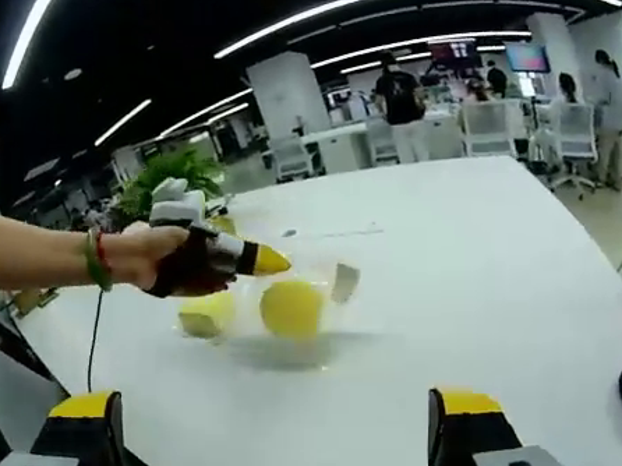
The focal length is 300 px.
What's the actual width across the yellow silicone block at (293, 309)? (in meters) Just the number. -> 0.076
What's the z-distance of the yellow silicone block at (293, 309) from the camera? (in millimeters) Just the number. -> 354
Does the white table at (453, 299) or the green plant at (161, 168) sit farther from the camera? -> green plant
